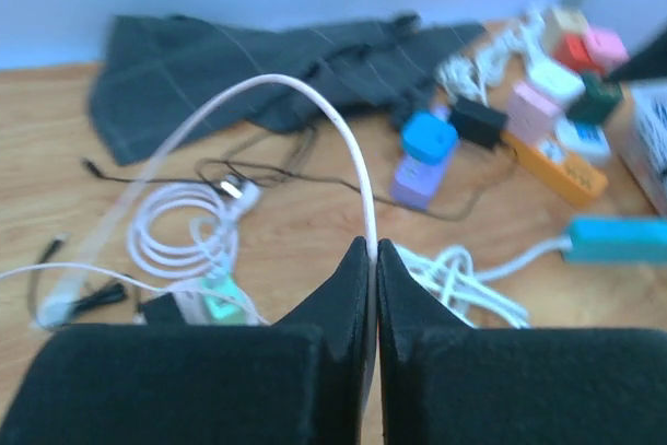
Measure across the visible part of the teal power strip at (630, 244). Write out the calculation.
True span ≈ 5.4 cm
Edge pixels: (630, 262), (631, 217)
Span in the image = sqrt((631 - 630)^2 + (262 - 217)^2) = 45 px
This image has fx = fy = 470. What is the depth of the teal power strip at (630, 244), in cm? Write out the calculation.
Depth = focal length * true span / span in the image = 470 * 5.4 / 45 = 56.4 cm
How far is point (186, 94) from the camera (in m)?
0.588
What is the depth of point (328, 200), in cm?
54.1
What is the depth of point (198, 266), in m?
0.453
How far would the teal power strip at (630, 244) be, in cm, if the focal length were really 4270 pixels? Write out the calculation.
Depth = focal length * true span / span in the image = 4270 * 5.4 / 45 = 512.4 cm
